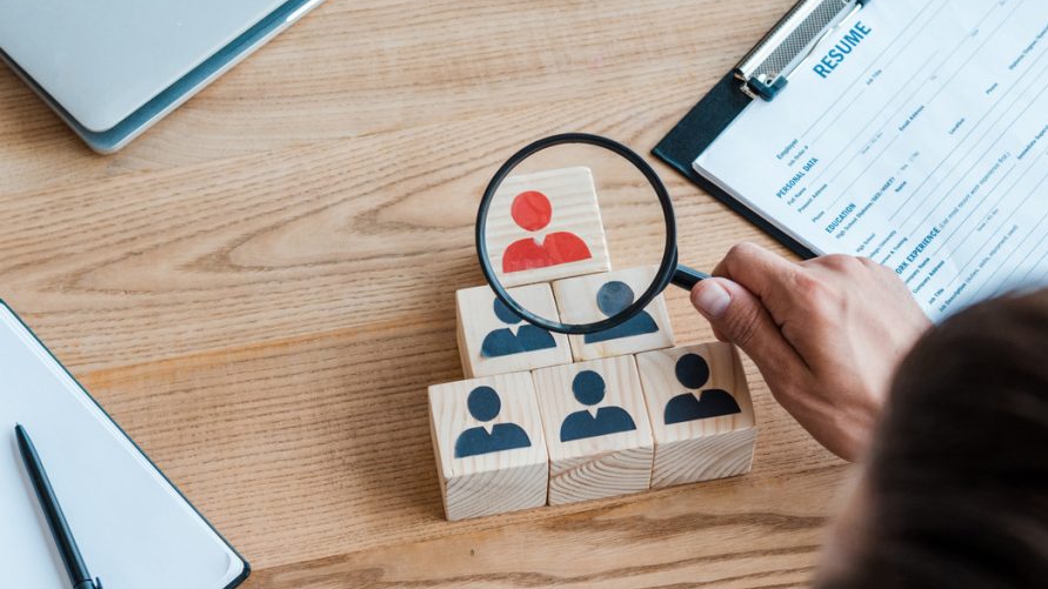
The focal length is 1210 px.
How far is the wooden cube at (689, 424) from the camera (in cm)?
89.0
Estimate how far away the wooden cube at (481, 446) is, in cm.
87.1
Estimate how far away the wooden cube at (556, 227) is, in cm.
92.1
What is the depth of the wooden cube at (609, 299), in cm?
90.6
